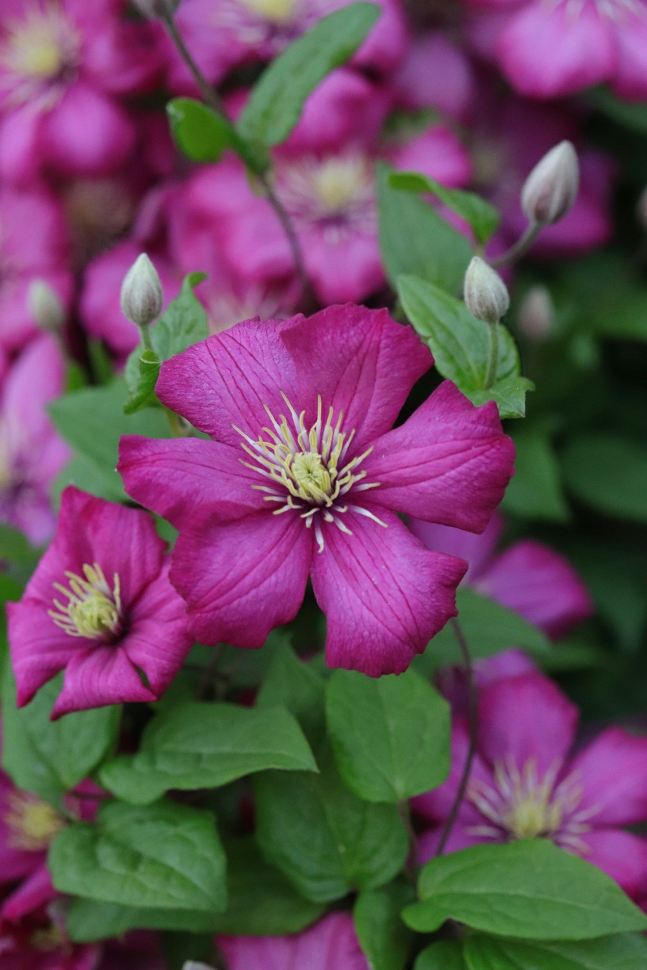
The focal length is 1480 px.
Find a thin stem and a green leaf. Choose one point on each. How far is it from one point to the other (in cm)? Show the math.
Thin stem: at (261, 178), depth ≈ 57.1 cm
Green leaf: at (240, 917), depth ≈ 49.8 cm
Difference across the image ≈ 26.4 cm
Depth difference = 57.1 - 49.8 = 7.3 cm
Straight-line distance = sqrt(difference across the image^2 + depth difference^2) = sqrt(26.4^2 + 7.3^2) = 27.4 cm
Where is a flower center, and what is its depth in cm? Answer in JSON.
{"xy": [308, 467], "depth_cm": 44.9}
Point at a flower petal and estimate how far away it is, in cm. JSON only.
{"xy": [380, 593], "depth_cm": 42.8}
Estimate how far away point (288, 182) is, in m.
0.692
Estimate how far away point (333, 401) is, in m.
0.453
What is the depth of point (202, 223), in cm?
68.3
